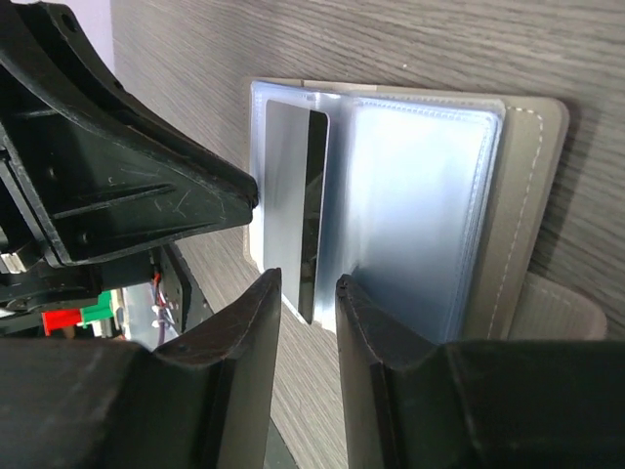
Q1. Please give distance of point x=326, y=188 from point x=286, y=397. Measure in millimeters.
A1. My estimate is 142 mm.

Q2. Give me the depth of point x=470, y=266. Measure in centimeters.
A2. Close to 10.3 cm.

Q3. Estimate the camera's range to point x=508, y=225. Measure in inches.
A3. That's 3.8 in.

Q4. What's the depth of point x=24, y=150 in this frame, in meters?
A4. Approximately 0.137 m.

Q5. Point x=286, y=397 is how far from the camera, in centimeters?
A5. About 22.5 cm.

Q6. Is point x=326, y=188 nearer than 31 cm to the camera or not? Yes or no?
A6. yes

